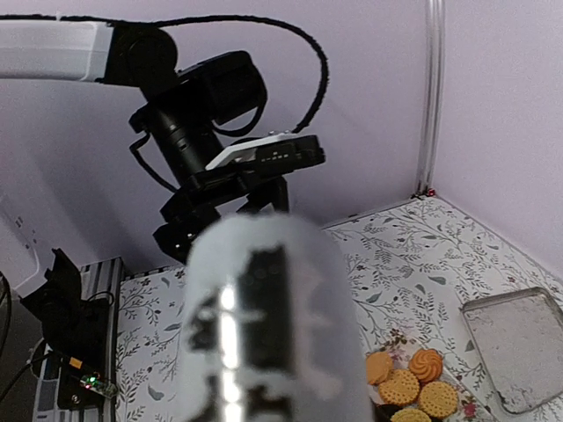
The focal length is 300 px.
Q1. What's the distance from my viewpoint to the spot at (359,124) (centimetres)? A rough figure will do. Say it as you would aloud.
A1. Fifty-nine centimetres

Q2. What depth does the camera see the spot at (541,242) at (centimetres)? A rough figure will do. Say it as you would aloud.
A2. Forty-two centimetres

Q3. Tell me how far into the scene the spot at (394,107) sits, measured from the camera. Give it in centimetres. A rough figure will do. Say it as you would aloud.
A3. Sixty centimetres

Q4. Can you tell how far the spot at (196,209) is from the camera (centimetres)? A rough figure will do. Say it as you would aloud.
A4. Twenty-one centimetres

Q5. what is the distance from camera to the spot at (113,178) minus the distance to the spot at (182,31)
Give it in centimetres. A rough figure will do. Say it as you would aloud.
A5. Seven centimetres

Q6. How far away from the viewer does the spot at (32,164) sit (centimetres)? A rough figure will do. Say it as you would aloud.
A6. Forty centimetres

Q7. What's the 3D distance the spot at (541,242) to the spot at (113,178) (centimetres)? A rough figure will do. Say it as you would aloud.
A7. Eighty centimetres

